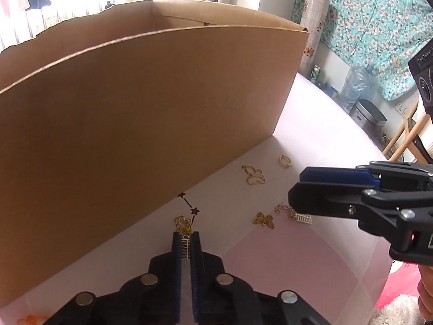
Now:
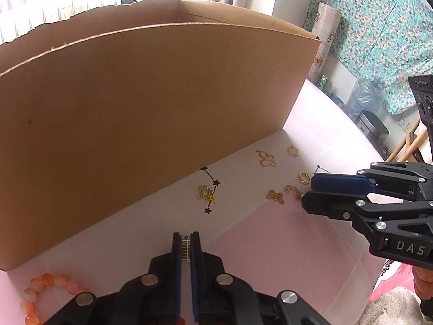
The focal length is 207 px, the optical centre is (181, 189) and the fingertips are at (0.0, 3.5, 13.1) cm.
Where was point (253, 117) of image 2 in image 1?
[239, 126]
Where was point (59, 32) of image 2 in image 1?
[30, 53]
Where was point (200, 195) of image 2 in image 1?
[177, 228]
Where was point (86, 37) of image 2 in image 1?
[61, 57]
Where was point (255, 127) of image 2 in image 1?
[241, 137]
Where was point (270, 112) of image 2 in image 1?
[258, 117]
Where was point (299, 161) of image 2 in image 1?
[292, 173]
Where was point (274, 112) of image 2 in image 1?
[263, 117]
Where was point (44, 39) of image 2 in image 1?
[15, 63]
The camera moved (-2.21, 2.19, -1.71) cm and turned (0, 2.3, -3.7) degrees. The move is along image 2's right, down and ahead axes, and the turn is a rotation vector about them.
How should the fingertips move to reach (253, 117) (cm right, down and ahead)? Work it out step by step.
In image 1: (239, 126)
Lens distortion: too large to triangulate
Depth by eye ~ 14.5 cm
Right of the camera ~ 5.5 cm
Down from the camera ~ -5.5 cm
From the fingertips = (right, down, depth) - fingertips = (5.5, -5.5, 14.5) - (0.0, 3.5, 13.1) = (5.5, -9.0, 1.4) cm
Is that point where the fingertips would close? no
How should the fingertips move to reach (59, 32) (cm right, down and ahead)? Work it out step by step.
In image 1: (30, 53)
Lens distortion: too large to triangulate
Depth by eye ~ 15.8 cm
Right of the camera ~ -14.6 cm
Down from the camera ~ -18.8 cm
From the fingertips = (right, down, depth) - fingertips = (-14.6, -18.8, 15.8) - (0.0, 3.5, 13.1) = (-14.6, -22.3, 2.7) cm
Is that point where the fingertips would close? no
